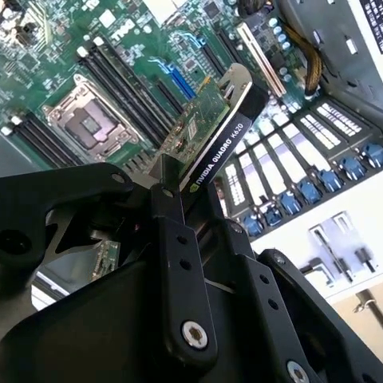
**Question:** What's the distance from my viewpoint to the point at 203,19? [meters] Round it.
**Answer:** 0.32 m

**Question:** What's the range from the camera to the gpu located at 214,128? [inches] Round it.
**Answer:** 5 in

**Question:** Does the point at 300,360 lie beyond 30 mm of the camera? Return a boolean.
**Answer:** true

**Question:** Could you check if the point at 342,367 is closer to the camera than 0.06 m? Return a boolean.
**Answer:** false

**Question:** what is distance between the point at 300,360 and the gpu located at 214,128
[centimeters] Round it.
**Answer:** 9 cm

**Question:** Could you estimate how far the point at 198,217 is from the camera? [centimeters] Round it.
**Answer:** 13 cm

